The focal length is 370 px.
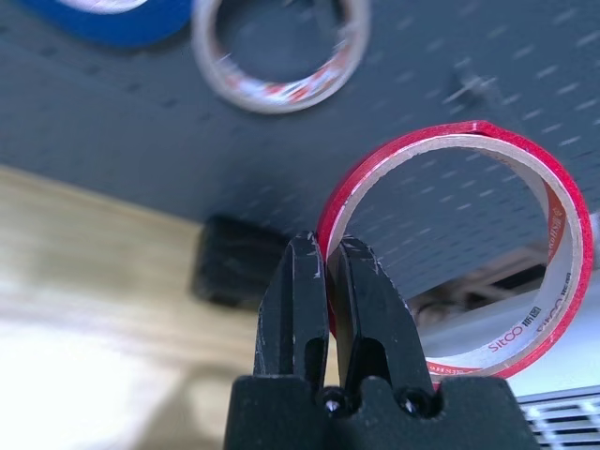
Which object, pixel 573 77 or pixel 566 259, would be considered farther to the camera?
pixel 573 77

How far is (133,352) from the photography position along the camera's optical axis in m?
0.305

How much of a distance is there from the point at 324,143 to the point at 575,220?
192 millimetres

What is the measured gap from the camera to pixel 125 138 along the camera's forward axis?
287mm

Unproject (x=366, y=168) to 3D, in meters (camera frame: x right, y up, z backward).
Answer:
(0.024, 0.018, -0.120)

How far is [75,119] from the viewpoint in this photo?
0.892ft

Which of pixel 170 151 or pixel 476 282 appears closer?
pixel 170 151

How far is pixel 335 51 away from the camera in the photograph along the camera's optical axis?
0.221m

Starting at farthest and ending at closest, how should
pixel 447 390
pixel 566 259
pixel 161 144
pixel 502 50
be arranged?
1. pixel 161 144
2. pixel 502 50
3. pixel 566 259
4. pixel 447 390

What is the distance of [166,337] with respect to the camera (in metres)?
0.325

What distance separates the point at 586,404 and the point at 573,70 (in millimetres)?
431

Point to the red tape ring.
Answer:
(468,246)

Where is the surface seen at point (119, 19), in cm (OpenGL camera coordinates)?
(-9.4, 11.1, -20.2)

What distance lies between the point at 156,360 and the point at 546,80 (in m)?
0.365

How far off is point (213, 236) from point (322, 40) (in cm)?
20.4

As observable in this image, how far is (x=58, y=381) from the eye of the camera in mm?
271

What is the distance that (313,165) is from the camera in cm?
31.5

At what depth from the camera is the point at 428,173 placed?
329 mm
